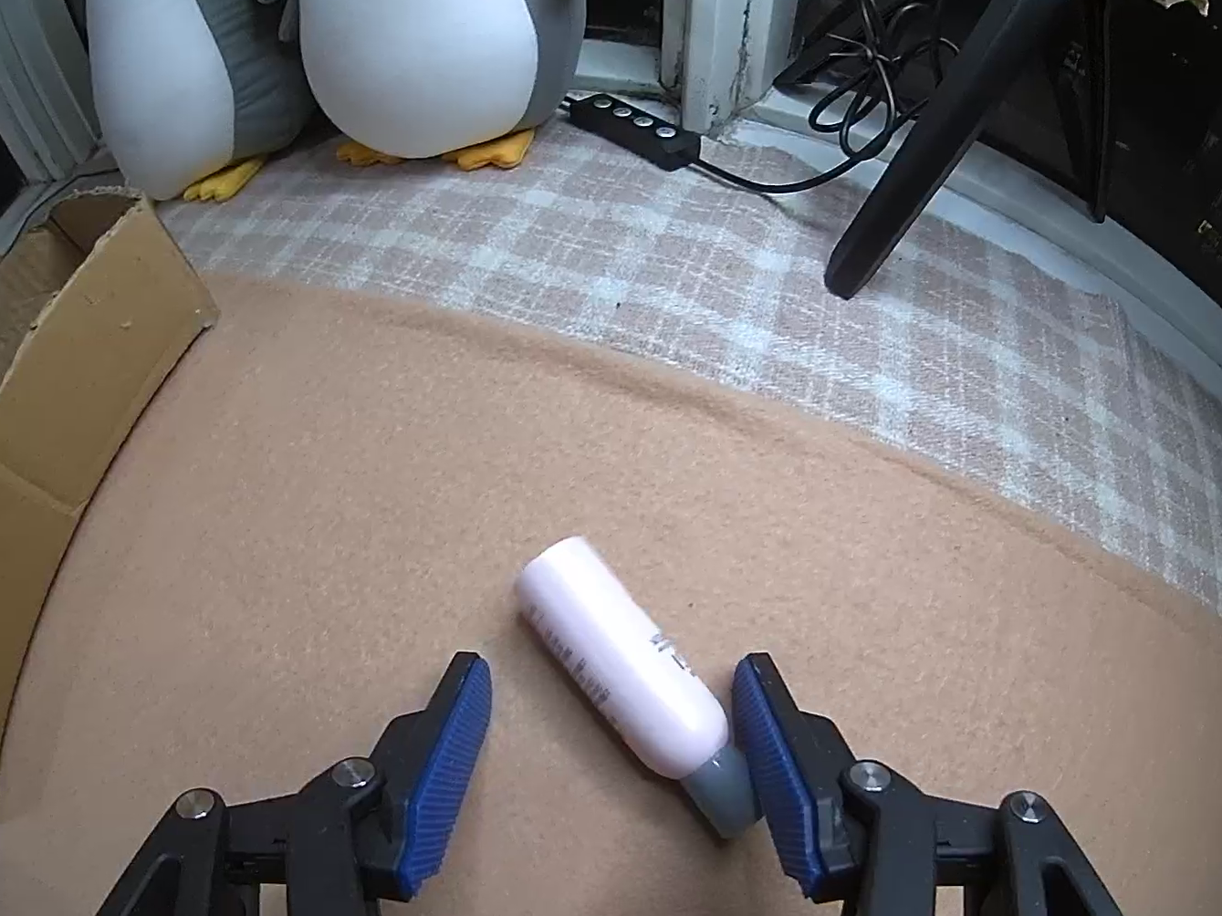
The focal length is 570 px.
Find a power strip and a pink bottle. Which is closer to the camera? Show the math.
Power strip: at (635, 129), depth ≈ 20.4 cm
Pink bottle: at (621, 662), depth ≈ 10.7 cm
Depths: 10.7 < 20.4
Closer to the camera: pink bottle
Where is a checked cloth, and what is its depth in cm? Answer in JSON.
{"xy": [699, 270], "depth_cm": 17.7}
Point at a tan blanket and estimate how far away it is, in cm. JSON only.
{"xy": [334, 525], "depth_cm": 14.1}
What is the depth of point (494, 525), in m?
0.140
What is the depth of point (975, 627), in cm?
12.6
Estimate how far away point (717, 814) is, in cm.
10.3
